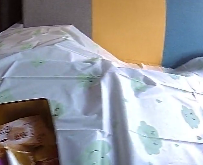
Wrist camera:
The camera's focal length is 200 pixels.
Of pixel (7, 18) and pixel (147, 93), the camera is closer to pixel (147, 93).
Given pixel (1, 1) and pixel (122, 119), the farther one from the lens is pixel (1, 1).
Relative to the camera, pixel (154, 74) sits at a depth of 507 mm.
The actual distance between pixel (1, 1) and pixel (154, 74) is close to 981 mm.
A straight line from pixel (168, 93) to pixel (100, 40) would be 637 mm long.
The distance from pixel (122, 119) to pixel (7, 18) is 1015 mm.
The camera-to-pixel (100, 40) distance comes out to 1008 mm.
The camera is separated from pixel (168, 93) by 437 mm.
